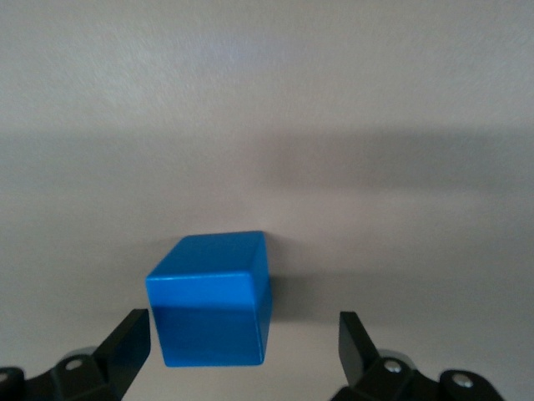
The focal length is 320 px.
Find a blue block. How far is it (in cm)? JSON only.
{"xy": [209, 290], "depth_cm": 13.9}
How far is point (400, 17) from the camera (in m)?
0.146
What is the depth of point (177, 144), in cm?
17.1
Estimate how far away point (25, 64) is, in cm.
16.6
